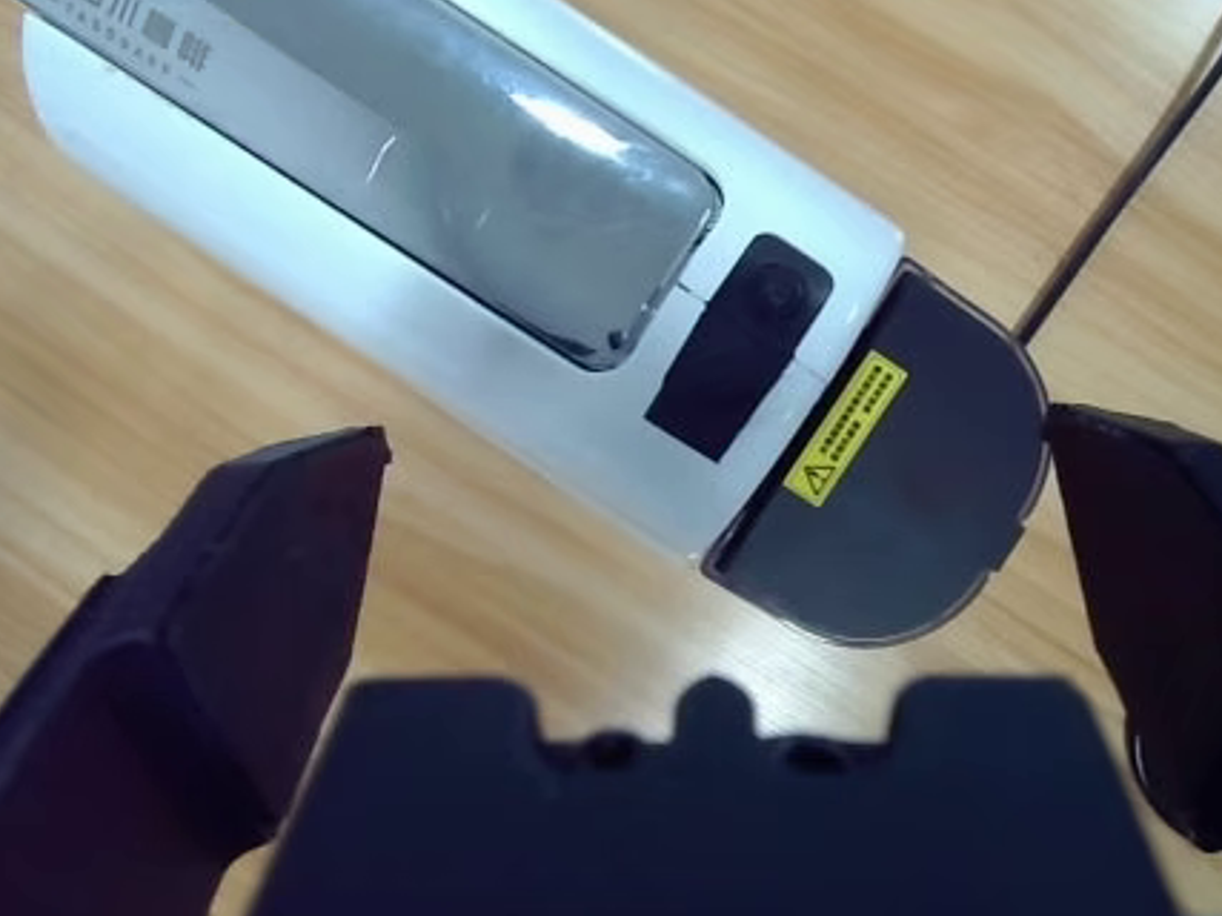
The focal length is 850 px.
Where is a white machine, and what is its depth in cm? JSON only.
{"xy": [270, 50], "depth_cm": 17.5}
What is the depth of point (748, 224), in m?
0.18
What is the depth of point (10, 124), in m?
0.39
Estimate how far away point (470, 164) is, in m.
0.18
